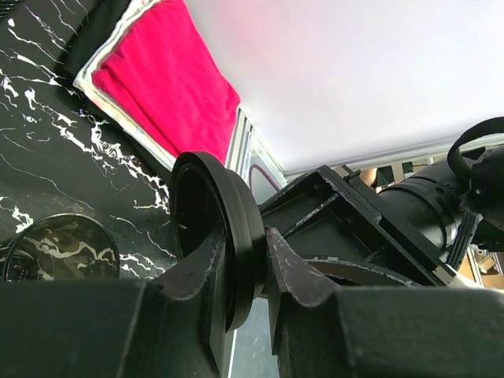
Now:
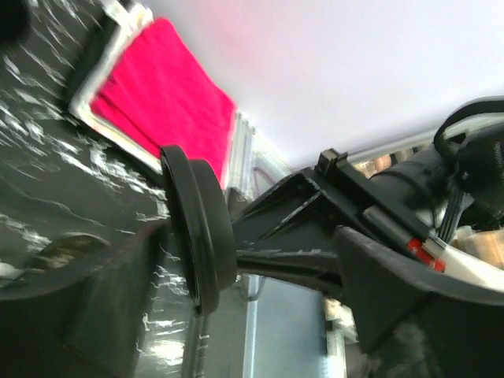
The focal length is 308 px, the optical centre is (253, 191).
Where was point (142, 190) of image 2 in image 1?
[135, 175]
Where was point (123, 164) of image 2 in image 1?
[118, 144]
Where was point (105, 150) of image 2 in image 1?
[100, 125]
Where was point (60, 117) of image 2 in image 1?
[55, 82]
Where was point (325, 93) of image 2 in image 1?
[330, 98]
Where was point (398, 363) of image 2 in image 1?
on the gripper
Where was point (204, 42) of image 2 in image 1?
[215, 29]
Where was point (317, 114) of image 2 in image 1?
[319, 119]
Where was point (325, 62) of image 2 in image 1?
[335, 67]
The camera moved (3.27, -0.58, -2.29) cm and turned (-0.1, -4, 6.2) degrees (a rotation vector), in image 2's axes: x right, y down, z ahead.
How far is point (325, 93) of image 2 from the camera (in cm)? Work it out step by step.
Match in image 1: (330, 98)
Lens distortion: small
Without the rotation = (330, 98) rotated by (0.1, 4, -6.2) degrees = (342, 87)
Parallax in x = 342 − 325 = 17 px
Pixels from centre = 342 − 253 = 89 px
Depth = (focal length × move right − pixels from centre × move ahead) / parallax = (308 × 3.27 − 89 × (-2.29)) / 17 = (1007.16 − (-203.81)) / 17 = 1210.97 / 17 = 71.2 cm
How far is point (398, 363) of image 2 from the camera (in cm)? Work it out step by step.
Match in image 1: it moves with the camera, so can't triangulate
Estimated depth ≈ 9.1 cm
